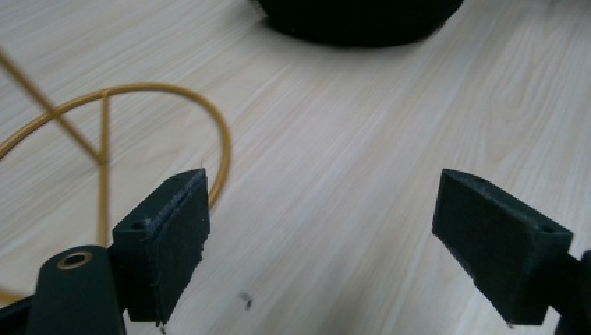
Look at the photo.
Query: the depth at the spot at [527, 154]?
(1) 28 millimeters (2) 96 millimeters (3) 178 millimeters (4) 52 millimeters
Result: (3)
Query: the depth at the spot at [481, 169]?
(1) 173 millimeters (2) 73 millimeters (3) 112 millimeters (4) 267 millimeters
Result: (1)
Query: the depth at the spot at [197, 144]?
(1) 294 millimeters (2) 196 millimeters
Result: (2)
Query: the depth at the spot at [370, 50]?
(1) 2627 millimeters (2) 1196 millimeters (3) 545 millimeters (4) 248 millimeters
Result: (4)
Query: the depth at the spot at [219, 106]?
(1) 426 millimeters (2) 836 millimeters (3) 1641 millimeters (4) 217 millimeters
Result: (4)
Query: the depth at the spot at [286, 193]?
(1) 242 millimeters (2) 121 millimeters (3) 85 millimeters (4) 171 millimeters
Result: (4)
